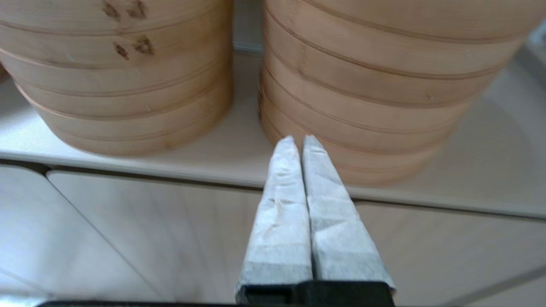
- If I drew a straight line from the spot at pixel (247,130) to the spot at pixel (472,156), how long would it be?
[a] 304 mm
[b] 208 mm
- a
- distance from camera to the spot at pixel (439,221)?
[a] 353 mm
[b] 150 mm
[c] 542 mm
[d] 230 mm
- a
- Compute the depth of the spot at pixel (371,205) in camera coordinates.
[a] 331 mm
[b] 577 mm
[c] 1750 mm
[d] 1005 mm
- a
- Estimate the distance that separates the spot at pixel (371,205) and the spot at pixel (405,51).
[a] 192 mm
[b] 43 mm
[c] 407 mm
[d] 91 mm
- a
